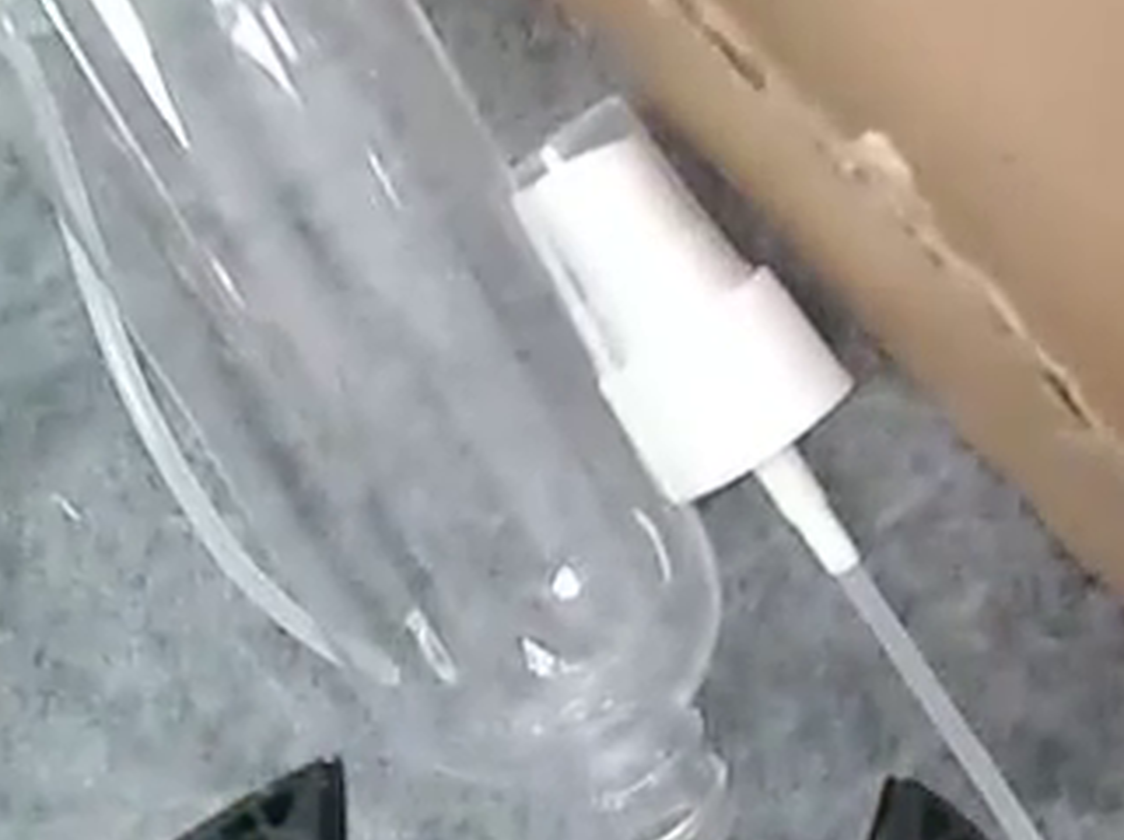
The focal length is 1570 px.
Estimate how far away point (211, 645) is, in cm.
19.4
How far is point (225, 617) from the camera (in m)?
0.19
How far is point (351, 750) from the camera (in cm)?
19.7
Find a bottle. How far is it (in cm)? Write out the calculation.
Location: (236, 103)
Endpoints: (187, 507), (557, 308)
Size in the image = √((557 - 187)² + (507 - 308)²) = 420 px
Real size ≈ 5.1 cm
Distance from the camera = focal length × real size / size in the image = 1570 × 5.1 / 420 = 19.1 cm
